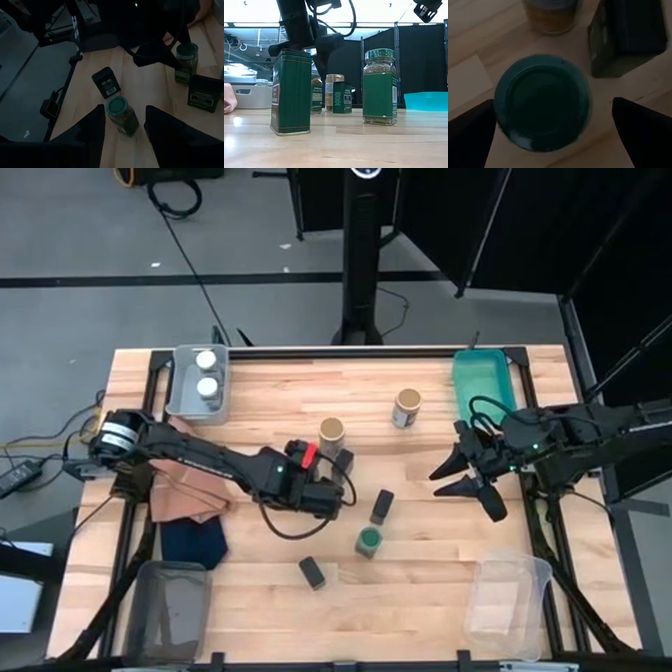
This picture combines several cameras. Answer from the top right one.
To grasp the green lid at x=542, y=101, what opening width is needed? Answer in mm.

45 millimeters.

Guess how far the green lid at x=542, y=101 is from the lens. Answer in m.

0.091 meters.

